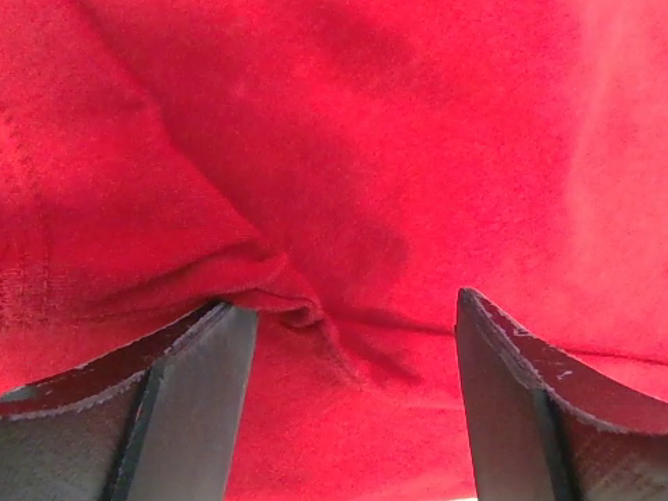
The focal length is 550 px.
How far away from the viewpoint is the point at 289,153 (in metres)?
0.150

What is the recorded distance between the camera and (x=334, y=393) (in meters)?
0.192

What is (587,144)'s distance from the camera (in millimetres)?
198

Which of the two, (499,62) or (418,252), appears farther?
(418,252)

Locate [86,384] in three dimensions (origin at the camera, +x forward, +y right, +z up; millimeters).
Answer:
(82, -36, -19)

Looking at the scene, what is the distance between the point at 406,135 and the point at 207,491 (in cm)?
10.7

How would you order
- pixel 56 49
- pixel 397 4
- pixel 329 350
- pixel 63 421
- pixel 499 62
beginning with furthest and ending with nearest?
pixel 329 350 > pixel 499 62 > pixel 397 4 > pixel 56 49 > pixel 63 421

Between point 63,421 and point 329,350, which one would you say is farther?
point 329,350

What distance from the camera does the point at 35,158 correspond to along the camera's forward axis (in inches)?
4.91

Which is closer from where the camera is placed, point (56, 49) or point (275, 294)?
point (56, 49)

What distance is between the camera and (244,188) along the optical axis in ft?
0.492

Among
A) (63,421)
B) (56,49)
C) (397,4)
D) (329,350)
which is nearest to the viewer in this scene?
(63,421)

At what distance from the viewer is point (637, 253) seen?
0.819 feet

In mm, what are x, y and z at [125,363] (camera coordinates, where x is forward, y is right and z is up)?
(92, -34, -18)

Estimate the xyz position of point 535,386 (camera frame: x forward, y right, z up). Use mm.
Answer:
(80, 30, -20)

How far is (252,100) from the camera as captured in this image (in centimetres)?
13.9

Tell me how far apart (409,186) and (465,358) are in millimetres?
61

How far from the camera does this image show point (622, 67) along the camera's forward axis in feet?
0.620

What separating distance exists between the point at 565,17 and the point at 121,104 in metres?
0.131

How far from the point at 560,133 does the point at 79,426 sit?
17.5 cm

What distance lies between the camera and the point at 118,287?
0.142m

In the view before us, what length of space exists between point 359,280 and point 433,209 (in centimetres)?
3.4

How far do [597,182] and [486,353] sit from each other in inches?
5.46
